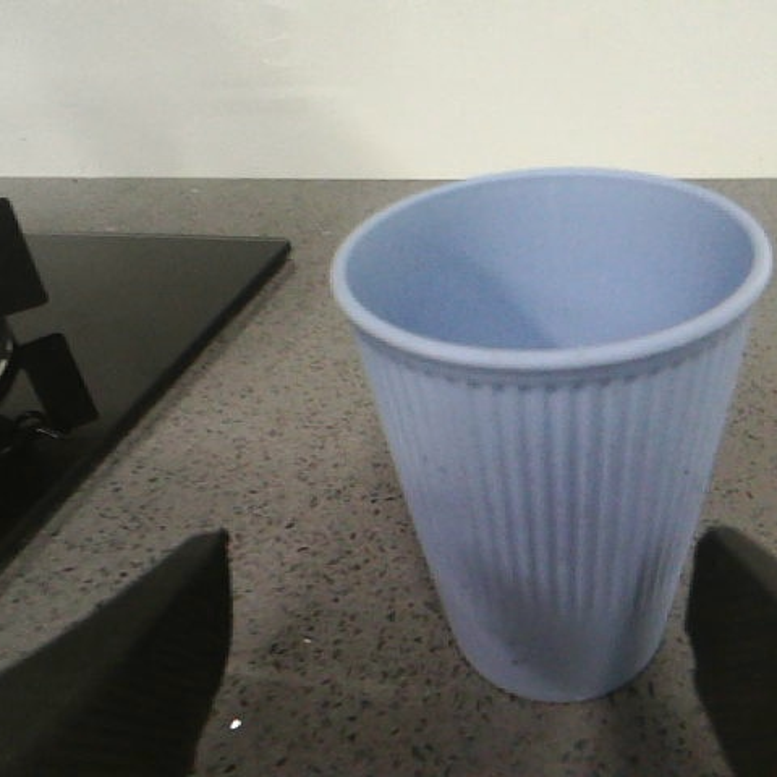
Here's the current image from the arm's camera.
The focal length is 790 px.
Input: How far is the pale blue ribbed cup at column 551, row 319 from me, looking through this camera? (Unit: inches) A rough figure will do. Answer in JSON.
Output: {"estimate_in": 8}
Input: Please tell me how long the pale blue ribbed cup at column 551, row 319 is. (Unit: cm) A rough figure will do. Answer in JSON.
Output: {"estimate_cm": 11}
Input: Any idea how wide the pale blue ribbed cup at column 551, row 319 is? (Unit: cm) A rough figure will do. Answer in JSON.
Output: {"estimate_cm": 7}
